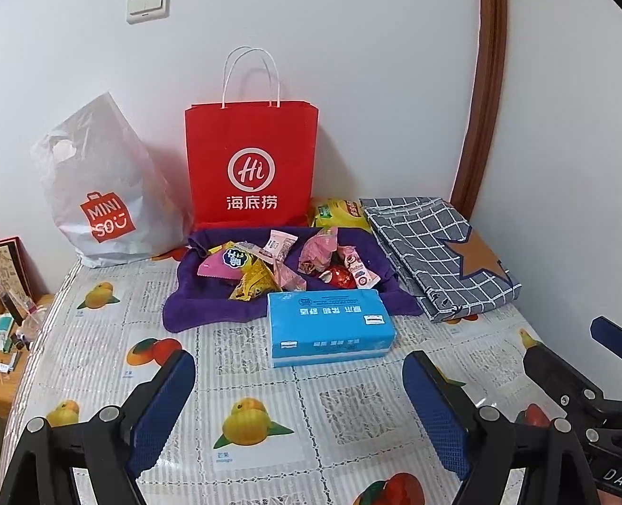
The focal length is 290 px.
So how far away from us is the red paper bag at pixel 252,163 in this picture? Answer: 49 centimeters
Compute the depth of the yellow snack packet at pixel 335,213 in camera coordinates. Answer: 62 centimeters
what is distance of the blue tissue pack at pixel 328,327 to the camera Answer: 34 centimeters
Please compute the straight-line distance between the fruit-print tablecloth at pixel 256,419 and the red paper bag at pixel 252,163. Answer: 40 centimeters
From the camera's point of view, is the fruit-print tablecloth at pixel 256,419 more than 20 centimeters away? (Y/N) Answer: Y
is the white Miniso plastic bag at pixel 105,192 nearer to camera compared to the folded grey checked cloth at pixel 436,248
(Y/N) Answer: Y
